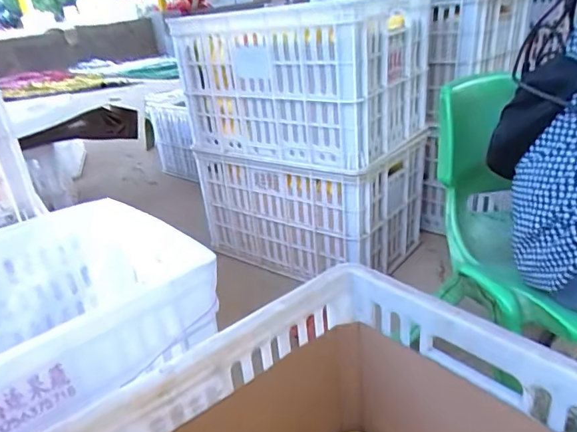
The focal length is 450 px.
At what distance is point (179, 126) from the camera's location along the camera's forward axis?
1.752m

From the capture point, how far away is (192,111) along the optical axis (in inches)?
44.07

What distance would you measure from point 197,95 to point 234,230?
0.347 metres

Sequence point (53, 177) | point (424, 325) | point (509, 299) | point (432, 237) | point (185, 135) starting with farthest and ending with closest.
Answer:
point (185, 135), point (53, 177), point (432, 237), point (509, 299), point (424, 325)

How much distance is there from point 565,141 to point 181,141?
1.505 metres

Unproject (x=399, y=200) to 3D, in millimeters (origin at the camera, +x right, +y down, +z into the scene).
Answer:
(256, -36, 1045)

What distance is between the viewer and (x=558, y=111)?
1.601 feet

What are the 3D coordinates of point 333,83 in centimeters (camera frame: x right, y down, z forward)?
(8.3, -24.7, 84.7)

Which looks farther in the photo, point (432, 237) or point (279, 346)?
point (432, 237)

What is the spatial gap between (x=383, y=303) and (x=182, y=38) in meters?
0.806

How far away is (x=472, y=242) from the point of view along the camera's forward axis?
27.37 inches

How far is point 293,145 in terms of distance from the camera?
94.3 centimetres

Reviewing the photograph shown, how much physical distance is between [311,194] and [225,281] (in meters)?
0.427

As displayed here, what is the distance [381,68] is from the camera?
83.0 cm

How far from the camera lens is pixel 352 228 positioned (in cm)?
94.3

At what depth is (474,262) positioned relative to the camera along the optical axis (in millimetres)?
637

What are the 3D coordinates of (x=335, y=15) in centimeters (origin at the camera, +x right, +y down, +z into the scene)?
(7.9, -33.5, 76.4)

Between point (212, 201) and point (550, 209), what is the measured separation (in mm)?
846

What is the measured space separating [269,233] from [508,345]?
0.737m

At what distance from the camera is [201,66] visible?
1.012m

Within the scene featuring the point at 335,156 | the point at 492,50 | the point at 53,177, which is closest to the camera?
the point at 335,156

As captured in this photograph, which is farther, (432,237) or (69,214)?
(432,237)

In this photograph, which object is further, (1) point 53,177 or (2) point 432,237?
(1) point 53,177
